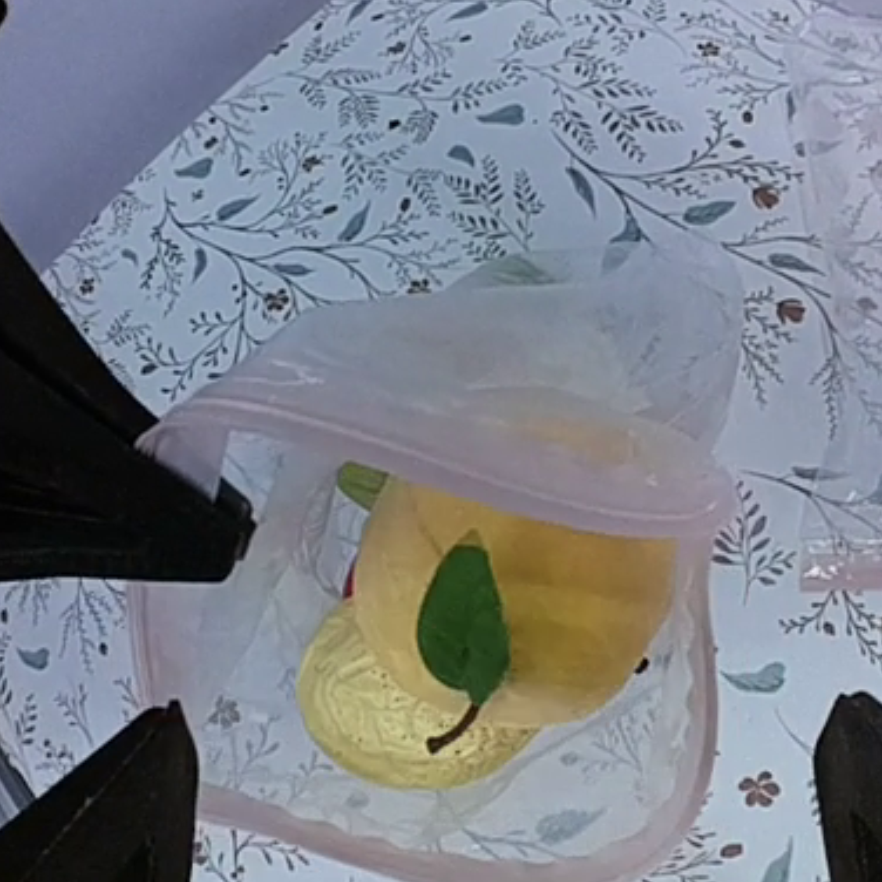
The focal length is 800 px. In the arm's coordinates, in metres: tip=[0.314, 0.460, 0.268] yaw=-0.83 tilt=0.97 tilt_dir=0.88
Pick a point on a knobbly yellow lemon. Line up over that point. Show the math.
Knobbly yellow lemon: pixel (357, 716)
Going straight down, the gripper lands at: (630, 749)
Error right in the picture ~ -0.066 m
Error up in the picture ~ 0.011 m
Picture right, in the arm's axes = (cos(yaw), sin(yaw)) = (cos(-0.83), sin(-0.83)) = (0.675, -0.738)
Picture up, in the arm's axes = (-sin(yaw), cos(yaw)) = (0.738, 0.675)
Move = error right * picture right + error up * picture up = -0.066 * (0.675, -0.738) + 0.011 * (0.738, 0.675) = (-0.036, 0.056) m
Goal = tip + move = (0.314, 0.460) + (-0.036, 0.056) = (0.278, 0.516) m
Distance to move = sqrt((-0.036)**2 + 0.056**2) = 0.067 m
Lined up before moving (within 0.02 m)? 0.067 >= 0.02, so no
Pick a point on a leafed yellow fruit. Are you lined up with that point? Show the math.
Leafed yellow fruit: pixel (510, 589)
Going straight down, the gripper lands at: (630, 749)
Error right in the picture ~ -0.009 m
Error up in the picture ~ 0.032 m
Picture right, in the arm's axes = (cos(yaw), sin(yaw)) = (cos(-0.83), sin(-0.83)) = (0.675, -0.738)
Picture up, in the arm's axes = (-sin(yaw), cos(yaw)) = (0.738, 0.675)
Move = error right * picture right + error up * picture up = -0.009 * (0.675, -0.738) + 0.032 * (0.738, 0.675) = (0.018, 0.028) m
Goal = tip + move = (0.314, 0.460) + (0.018, 0.028) = (0.332, 0.488) m
Distance to move = sqrt(0.018**2 + 0.028**2) = 0.033 m
Lined up (within 0.02 m)? 0.033 >= 0.02, so no
